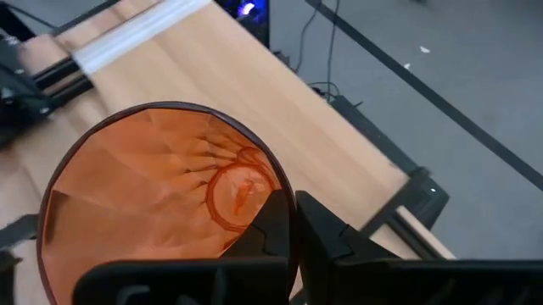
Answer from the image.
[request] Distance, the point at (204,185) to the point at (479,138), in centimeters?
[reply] roughly 171.2 cm
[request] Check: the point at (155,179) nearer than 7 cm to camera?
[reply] no
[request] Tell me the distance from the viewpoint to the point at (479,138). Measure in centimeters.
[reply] roughly 142.4 cm
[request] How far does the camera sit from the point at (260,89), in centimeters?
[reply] roughly 33.8 cm
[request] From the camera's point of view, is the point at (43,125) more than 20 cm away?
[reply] yes
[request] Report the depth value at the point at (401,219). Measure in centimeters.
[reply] roughly 41.0 cm
